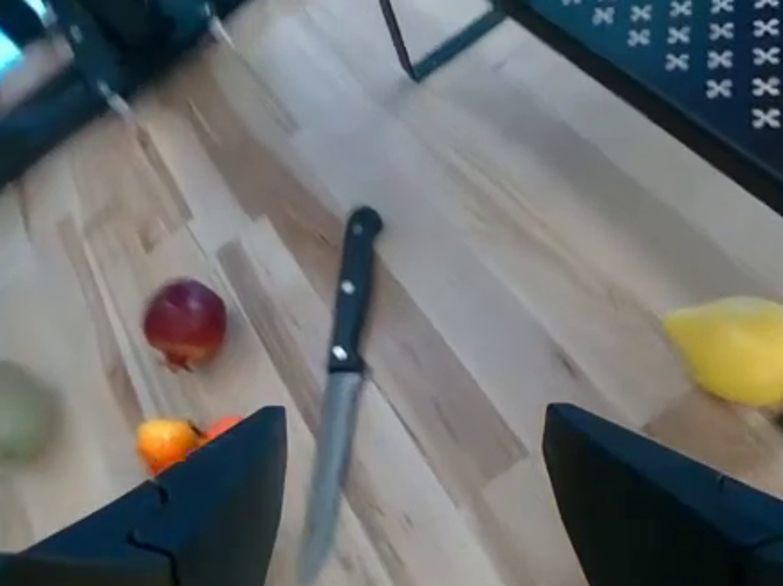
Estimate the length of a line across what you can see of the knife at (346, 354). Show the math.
Actual size ≈ 20.6 cm
Opposite edges: (317, 575), (366, 207)
Apparent size = sqrt((366 - 317)^2 + (575 - 207)^2) = 371 px
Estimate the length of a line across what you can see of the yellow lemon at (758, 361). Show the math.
Actual size ≈ 4.7 cm
Opposite edges: (721, 299), (782, 401)
Apparent size = sqrt((782 - 721)^2 + (401 - 299)^2) = 119 px
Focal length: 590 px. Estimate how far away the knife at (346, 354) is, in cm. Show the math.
Depth = focal length * actual size / apparent size = 590 * 20.6 / 371 = 32.8 cm
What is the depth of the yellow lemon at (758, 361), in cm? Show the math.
Depth = focal length * actual size / apparent size = 590 * 4.7 / 119 = 23.3 cm
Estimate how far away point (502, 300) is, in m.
0.313
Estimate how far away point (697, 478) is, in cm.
7.3
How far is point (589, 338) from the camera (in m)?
0.289
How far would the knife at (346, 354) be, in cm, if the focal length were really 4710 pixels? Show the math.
Depth = focal length * actual size / apparent size = 4710 * 20.6 / 371 = 261.5 cm
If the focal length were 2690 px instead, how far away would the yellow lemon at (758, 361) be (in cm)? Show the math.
Depth = focal length * actual size / apparent size = 2690 * 4.7 / 119 = 106.2 cm
